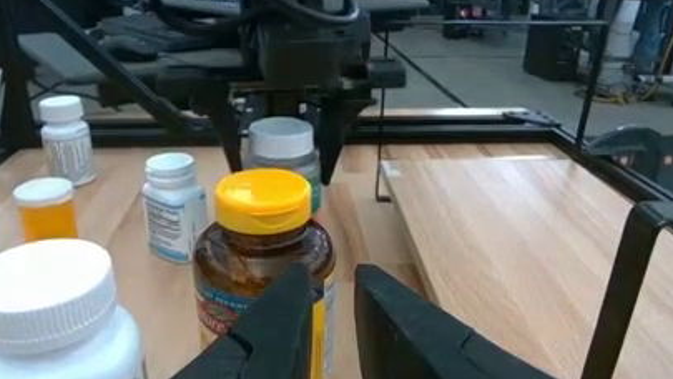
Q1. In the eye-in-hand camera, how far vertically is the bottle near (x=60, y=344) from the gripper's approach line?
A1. 6.1 centimetres down

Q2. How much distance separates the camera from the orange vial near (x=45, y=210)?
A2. about 42.2 centimetres

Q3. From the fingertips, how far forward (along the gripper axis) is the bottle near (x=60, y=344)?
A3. about 6.1 centimetres

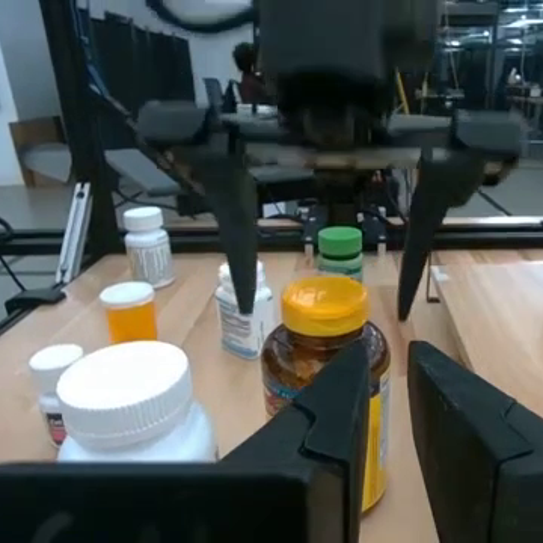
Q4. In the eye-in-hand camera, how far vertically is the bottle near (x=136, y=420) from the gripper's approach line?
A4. 6.2 centimetres down

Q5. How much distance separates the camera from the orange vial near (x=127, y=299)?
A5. about 42.6 centimetres

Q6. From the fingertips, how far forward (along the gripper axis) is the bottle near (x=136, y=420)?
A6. about 5.8 centimetres

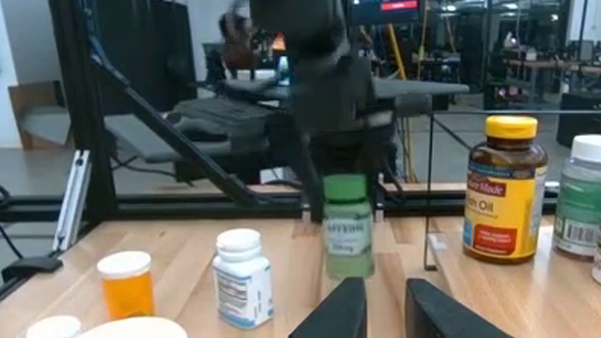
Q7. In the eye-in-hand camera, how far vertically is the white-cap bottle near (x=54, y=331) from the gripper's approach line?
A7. 13.6 centimetres down

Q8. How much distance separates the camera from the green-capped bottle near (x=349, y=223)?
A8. about 46.4 centimetres

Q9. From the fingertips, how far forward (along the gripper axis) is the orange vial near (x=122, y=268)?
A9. about 28.8 centimetres

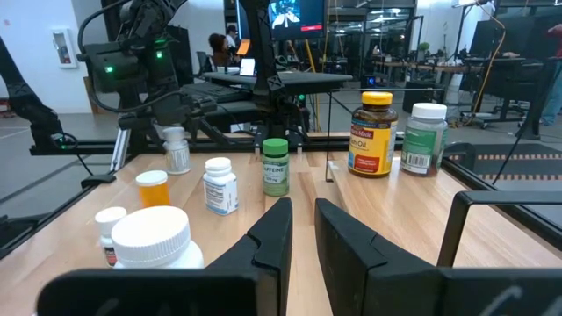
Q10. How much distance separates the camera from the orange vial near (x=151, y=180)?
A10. about 42.7 centimetres

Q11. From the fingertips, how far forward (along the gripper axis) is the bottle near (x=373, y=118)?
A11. about 34.2 centimetres

